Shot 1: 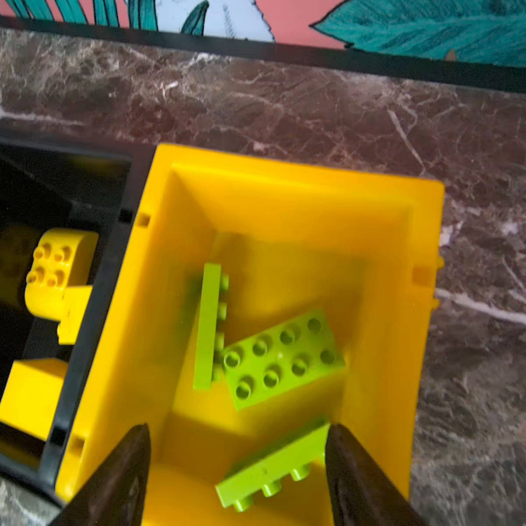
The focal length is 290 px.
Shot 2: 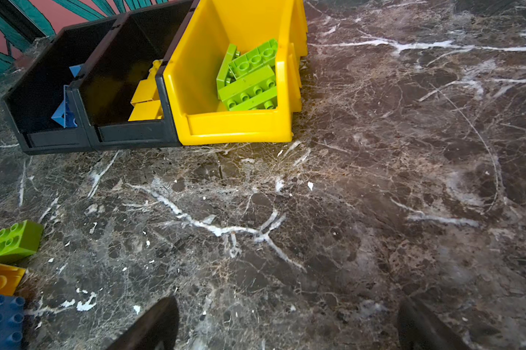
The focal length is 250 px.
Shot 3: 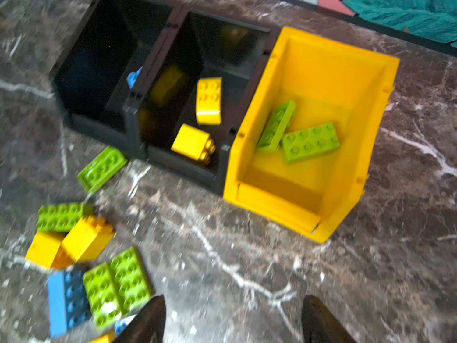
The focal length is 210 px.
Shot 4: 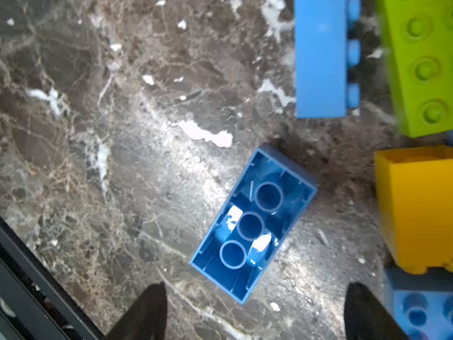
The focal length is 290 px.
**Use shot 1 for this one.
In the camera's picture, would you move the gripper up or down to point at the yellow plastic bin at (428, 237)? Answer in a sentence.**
For pointing at the yellow plastic bin at (428, 237), the required shift in the wrist image is up.

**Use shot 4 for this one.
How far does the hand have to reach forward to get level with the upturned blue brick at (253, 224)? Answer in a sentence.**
Along the tool axis, the upturned blue brick at (253, 224) sits beyond the tool tip by 4.0 cm.

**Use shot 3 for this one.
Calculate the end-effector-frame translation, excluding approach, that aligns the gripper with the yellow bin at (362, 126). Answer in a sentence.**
Depth aside, aligning with the yellow bin at (362, 126) needs a move of 13.3 cm to the right and 4.8 cm up.

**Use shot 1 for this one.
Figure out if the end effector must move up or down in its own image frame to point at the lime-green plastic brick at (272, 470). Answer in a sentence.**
Judging by the wrist camera, the tool tip reaches alignment with the lime-green plastic brick at (272, 470) by moving down.

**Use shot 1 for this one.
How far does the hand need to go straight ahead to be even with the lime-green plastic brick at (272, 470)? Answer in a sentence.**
The approach-axis offset between the TCP and the lime-green plastic brick at (272, 470) is 2.7 cm.

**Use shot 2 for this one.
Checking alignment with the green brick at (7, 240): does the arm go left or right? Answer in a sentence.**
The green brick at (7, 240) is positioned to the gripper's left.

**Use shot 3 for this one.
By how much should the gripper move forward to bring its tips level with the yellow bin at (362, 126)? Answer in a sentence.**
Moving straight along its axis, the tool tip reaches the level of the yellow bin at (362, 126) after 14.6 cm.

